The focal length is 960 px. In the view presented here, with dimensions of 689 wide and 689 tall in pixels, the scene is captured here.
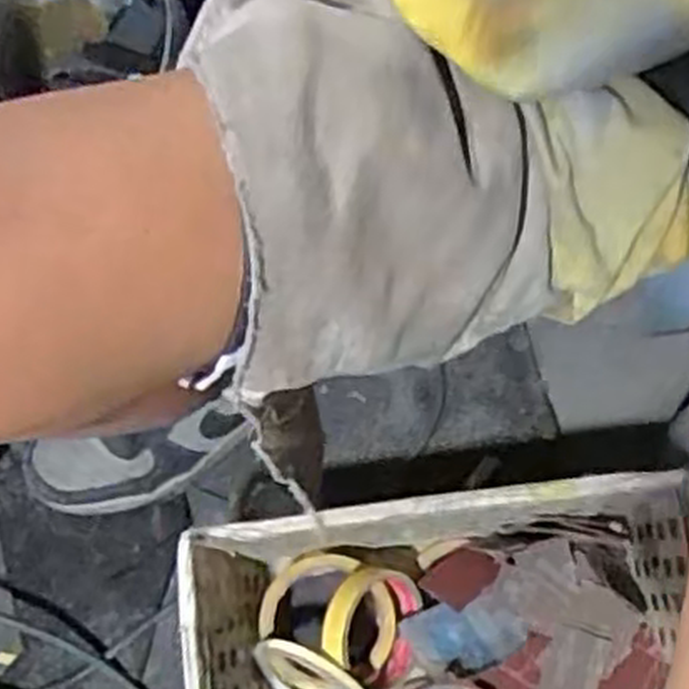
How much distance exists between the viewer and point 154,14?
78.3cm

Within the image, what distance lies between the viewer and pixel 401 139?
1.162 ft

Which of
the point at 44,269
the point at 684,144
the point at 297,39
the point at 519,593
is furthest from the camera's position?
the point at 519,593

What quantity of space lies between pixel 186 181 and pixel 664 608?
49.7 cm

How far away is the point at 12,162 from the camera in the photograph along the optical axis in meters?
0.314

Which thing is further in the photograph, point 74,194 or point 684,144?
point 684,144

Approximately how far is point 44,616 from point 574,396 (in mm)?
449

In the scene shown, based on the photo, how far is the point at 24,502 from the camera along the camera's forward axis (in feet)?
2.499

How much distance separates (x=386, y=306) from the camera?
1.282 ft

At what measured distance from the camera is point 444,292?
406 millimetres

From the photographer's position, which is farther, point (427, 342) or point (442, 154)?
point (427, 342)

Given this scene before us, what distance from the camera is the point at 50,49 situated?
792 mm

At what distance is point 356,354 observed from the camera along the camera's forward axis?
1.321 feet

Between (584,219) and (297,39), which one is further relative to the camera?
(584,219)

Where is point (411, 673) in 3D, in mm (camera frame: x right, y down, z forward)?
(48, 238, 681)

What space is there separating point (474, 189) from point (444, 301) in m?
0.054

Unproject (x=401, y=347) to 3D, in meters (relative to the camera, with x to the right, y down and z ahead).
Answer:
(0.025, 0.002, 0.413)

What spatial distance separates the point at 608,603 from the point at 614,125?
1.293 feet

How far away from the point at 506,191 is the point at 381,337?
0.078m

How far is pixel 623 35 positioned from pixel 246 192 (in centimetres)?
13.2

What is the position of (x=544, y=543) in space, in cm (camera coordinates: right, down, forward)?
(14.4, 14.3, 67.7)

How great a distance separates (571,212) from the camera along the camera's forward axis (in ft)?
1.338

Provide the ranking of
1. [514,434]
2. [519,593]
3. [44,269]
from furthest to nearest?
1. [514,434]
2. [519,593]
3. [44,269]
